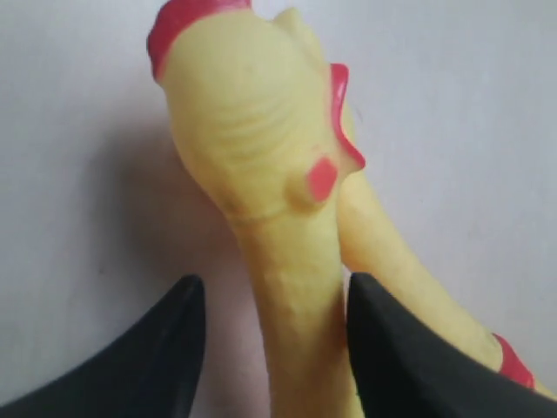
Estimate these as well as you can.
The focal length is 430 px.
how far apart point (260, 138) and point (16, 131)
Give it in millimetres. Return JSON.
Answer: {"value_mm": 87}
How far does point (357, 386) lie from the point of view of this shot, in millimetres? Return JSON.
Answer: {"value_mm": 109}
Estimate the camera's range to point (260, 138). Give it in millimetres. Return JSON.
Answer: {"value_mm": 92}
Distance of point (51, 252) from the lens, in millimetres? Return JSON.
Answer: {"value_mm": 134}
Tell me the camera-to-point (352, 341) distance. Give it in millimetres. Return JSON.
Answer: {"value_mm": 112}
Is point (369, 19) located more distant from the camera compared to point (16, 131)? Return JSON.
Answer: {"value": true}
